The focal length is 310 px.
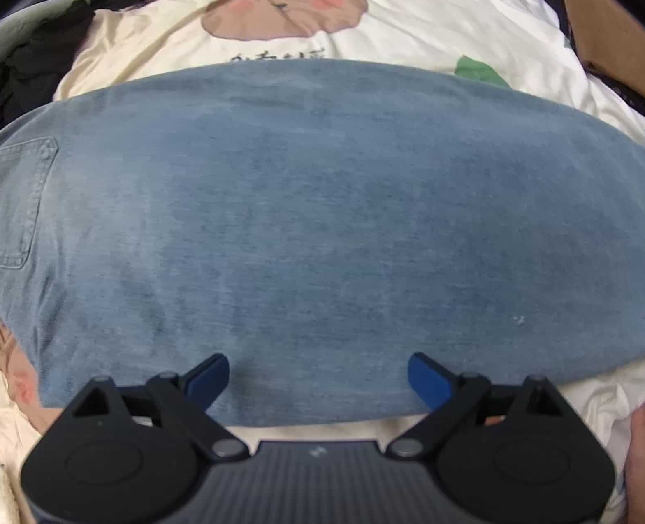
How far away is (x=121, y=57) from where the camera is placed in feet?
0.939

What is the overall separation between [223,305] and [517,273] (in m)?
0.168

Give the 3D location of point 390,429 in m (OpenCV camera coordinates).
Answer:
(0.037, 0.090, 0.143)

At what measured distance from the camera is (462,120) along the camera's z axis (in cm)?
17.9

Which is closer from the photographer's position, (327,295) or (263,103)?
(327,295)

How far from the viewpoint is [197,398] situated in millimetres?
94

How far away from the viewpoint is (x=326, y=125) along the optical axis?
174 mm

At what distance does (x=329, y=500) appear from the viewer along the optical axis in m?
0.042

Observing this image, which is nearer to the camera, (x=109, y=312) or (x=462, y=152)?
(x=109, y=312)

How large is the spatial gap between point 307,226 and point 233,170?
5.6 centimetres

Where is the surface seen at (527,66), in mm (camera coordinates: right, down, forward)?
(217, -212, 215)

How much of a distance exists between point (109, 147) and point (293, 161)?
0.472 ft

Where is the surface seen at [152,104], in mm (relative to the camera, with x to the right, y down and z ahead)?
(-128, -123, 182)

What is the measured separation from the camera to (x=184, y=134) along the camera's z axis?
0.172m

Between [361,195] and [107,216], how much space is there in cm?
15.9

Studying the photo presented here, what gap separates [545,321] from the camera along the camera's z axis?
14.7 cm

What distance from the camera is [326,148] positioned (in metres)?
0.169

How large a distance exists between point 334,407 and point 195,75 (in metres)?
0.246

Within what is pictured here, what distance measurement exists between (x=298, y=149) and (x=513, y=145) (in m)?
0.152

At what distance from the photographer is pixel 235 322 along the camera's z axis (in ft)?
0.481

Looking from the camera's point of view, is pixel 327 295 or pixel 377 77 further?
pixel 377 77
